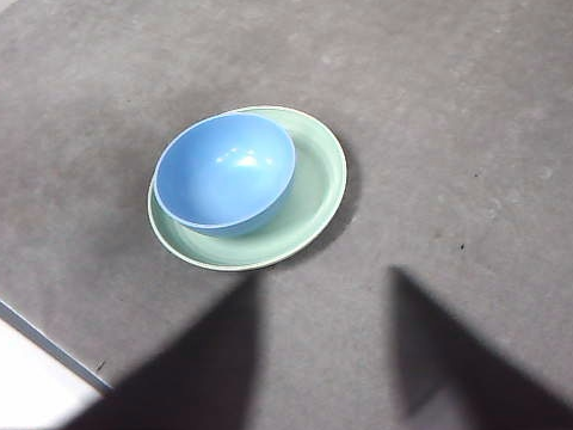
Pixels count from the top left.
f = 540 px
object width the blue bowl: 12.9 centimetres
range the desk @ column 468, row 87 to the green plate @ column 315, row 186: 21.4 centimetres
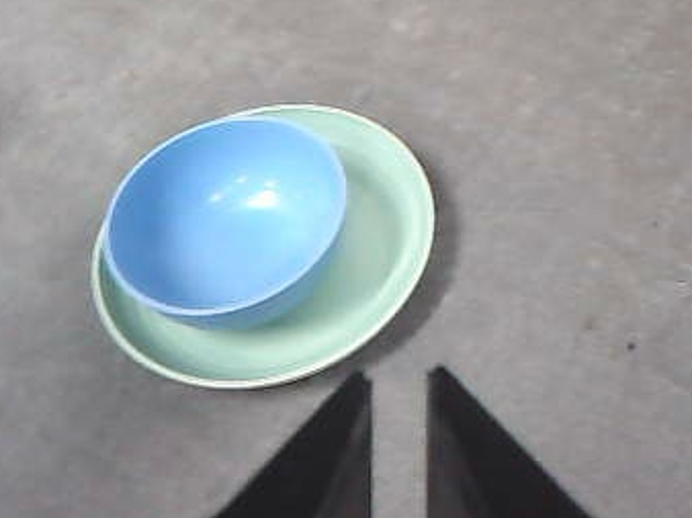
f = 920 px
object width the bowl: 12.9 centimetres
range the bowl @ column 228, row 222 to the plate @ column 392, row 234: 10.0 centimetres
